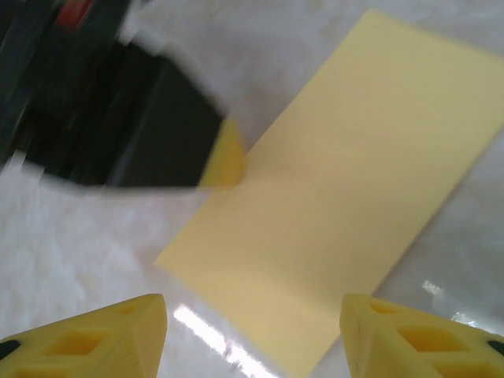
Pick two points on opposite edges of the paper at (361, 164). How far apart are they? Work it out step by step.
True size ≈ 20.5 cm
Endpoints: (230, 319), (463, 45)
Size in pixels = √((463 - 230)² + (319 - 45)²) = 360 px
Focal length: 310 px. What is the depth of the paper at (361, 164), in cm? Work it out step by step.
Depth = focal length × true size / size in pixels = 310 × 20.5 / 360 = 17.7 cm
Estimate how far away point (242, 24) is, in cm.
23.0
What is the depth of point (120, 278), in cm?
22.2
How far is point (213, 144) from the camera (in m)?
0.128
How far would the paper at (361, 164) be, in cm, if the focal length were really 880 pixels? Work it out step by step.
Depth = focal length × true size / size in pixels = 880 × 20.5 / 360 = 50.1 cm
